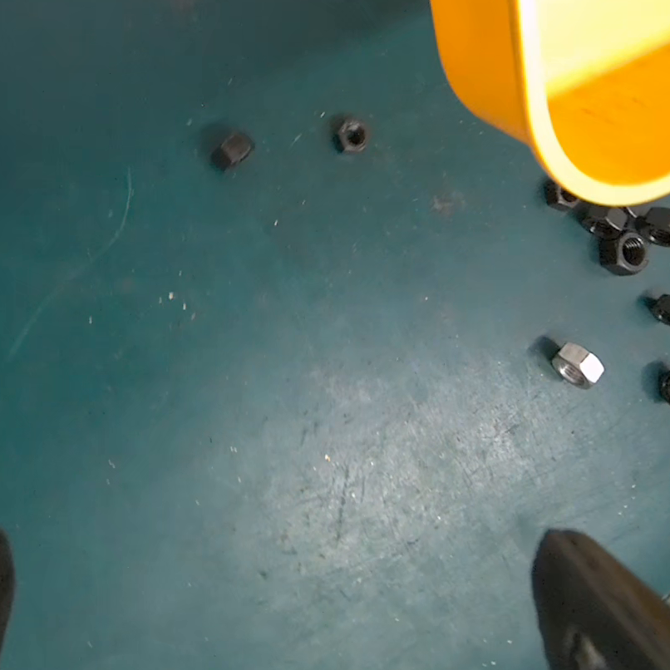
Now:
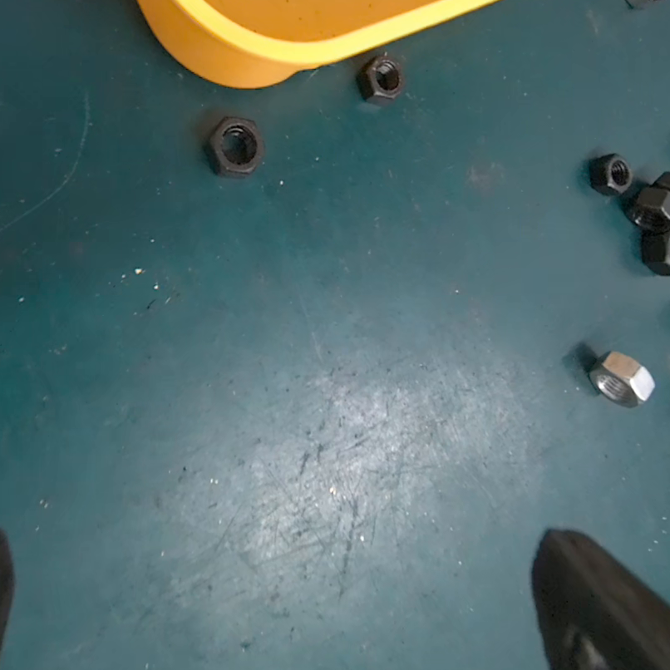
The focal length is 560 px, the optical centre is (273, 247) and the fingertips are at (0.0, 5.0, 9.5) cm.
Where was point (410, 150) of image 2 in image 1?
[380, 188]
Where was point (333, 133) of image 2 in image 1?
[316, 181]
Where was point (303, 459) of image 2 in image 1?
[303, 433]
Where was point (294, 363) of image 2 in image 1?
[292, 359]
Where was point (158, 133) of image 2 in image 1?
[180, 194]
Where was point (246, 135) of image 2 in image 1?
[246, 188]
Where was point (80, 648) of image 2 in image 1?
[142, 568]
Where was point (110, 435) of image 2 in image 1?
[156, 414]
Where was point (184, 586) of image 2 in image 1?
[214, 527]
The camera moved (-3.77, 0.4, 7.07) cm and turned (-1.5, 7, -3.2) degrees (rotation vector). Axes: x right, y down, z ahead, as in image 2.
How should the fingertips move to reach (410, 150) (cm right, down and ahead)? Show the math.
Same point in image 1: (380, 188)
Lens distortion: small
Corrected for the turn = (380, 188) rotated by (1.5, -7, 3.2) degrees = (314, 178)
Disparity in x = 314 - 410 = -96 px
Pixels from centre = 314 - 273 = 41 px
Depth = (focal length × move right - pixels from centre × move ahead) / disparity = (560 × (-3.77) - 41 × 7.07) / (-96) = (-2111.2 - 289.87) / (-96) = -2401.07 / (-96) = 25.0 cm
Right of the camera ≈ 6.1 cm
Down from the camera ≈ -4.1 cm
Offset = (right, down, depth) - fingertips = (6.1, -4.1, 25.0) - (0.0, 5.0, 9.5) = (6.1, -9.1, 15.5) cm
Would closing now pinch that exact spot? no
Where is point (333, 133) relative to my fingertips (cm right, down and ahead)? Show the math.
Same point in image 1: (316, 181)
Lens distortion: small
Corrected for the turn = (316, 181) rotated by (1.5, -7, 3.2) degrees = (252, 167)
Disparity in x = 252 - 333 = -81 px
Pixels from centre = 252 - 273 = -21 px
Depth = (focal length × move right - pixels from centre × move ahead) / disparity = (560 × (-3.77) - (-21) × 7.07) / (-81) = (-2111.2 - (-148.47)) / (-81) = -1962.73 / (-81) = 24.2 cm
Right of the camera ≈ 2.6 cm
Down from the camera ≈ -4.6 cm
Offset = (right, down, depth) - fingertips = (2.6, -4.6, 24.2) - (0.0, 5.0, 9.5) = (2.6, -9.6, 14.7) cm
Would closing now pinch that exact spot? no
